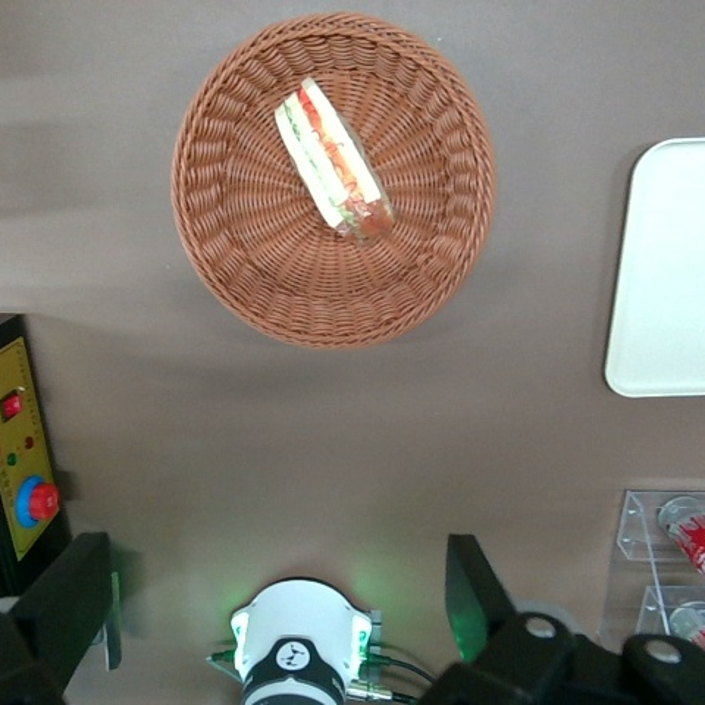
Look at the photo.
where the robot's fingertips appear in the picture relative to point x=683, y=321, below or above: below
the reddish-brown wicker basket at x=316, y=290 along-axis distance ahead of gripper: 45 cm
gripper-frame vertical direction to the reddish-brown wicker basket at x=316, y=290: up
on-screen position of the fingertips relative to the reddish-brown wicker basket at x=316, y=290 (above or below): below
